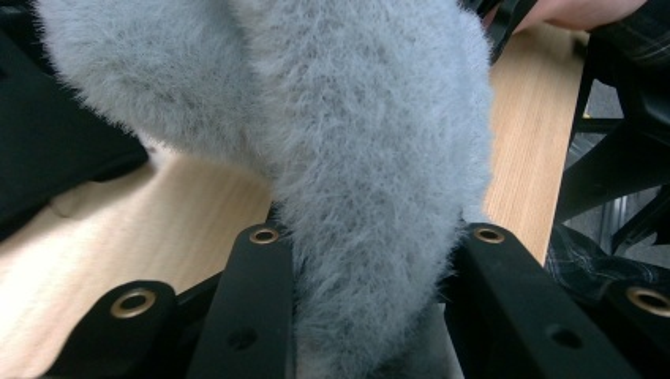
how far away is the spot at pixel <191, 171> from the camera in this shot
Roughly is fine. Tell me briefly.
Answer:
Maybe 0.17 meters.
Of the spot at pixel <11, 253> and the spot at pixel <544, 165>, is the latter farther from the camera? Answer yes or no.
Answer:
yes
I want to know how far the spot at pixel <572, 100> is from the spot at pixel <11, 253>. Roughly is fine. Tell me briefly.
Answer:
About 0.38 meters, straight-line.
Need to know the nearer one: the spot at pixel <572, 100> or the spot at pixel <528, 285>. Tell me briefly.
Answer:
The spot at pixel <528, 285>, I think.
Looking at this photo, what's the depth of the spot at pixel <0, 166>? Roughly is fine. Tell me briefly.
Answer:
It's roughly 0.14 meters from the lens.
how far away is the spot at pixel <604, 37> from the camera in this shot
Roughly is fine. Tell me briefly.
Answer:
Depth: 0.27 meters.
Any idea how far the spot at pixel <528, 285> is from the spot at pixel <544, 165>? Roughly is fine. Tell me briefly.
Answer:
I'd say 0.23 meters.
